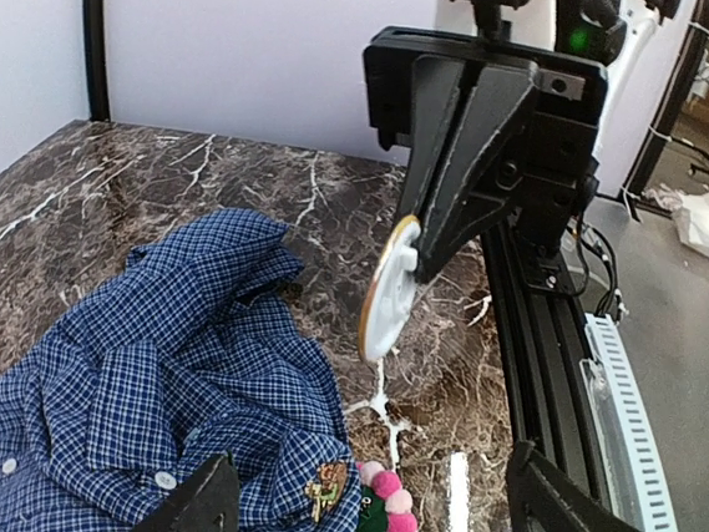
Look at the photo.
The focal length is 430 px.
**In terms of distance from the camera, does the spot at pixel <131, 254> exceed the spot at pixel <299, 345>?**
yep

**Let me know the depth of the spot at pixel <622, 36>.**
0.215 m

**Depth-wise, which is further back, the spot at pixel <264, 492> or the spot at pixel <591, 95>?**
the spot at pixel <264, 492>

**Let me know the depth of the spot at pixel <183, 138>.**
0.620 m

